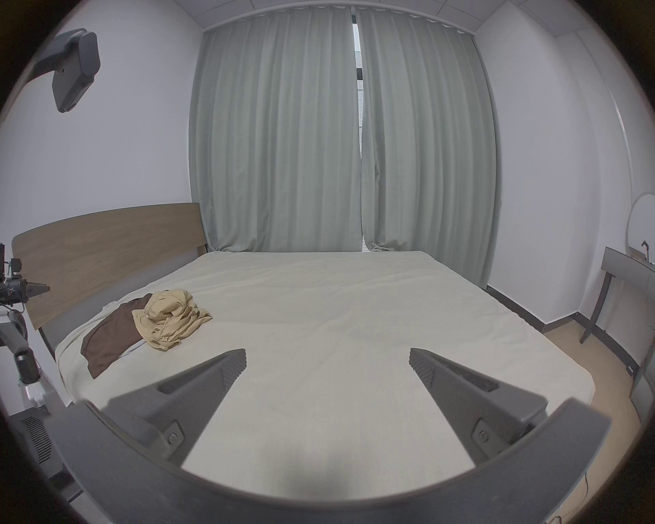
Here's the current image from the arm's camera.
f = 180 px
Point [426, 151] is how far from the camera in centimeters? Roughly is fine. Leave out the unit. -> 116
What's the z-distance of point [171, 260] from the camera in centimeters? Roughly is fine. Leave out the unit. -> 108
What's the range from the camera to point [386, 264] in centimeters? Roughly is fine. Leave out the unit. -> 113
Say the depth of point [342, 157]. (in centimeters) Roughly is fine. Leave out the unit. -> 124
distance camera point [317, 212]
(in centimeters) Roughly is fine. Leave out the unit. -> 141
